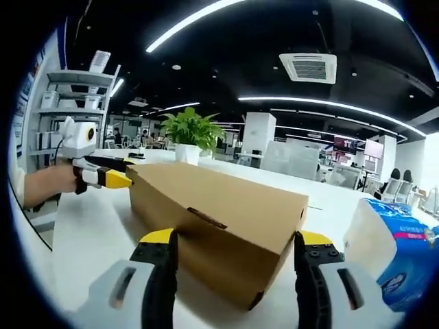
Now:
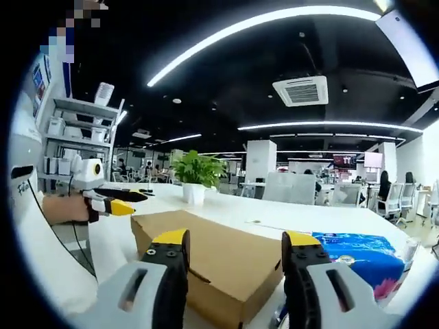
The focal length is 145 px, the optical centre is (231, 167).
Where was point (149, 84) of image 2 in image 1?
[147, 50]
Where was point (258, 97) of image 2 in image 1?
[263, 68]
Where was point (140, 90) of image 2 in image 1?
[138, 56]
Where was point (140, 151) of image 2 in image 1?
[136, 120]
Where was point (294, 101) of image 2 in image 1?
[300, 75]
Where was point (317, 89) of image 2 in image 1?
[325, 67]
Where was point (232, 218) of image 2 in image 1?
hidden
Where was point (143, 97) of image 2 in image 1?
[140, 64]
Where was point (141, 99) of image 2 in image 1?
[139, 65]
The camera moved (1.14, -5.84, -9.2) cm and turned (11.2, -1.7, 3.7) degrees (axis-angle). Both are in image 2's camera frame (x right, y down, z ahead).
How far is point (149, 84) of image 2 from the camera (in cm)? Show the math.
In image 1: (147, 50)
Lens distortion: too large to triangulate
Depth ≈ 214.1 cm
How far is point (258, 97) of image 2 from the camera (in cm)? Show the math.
In image 1: (263, 68)
Lens distortion: too large to triangulate
Depth ≈ 292.4 cm
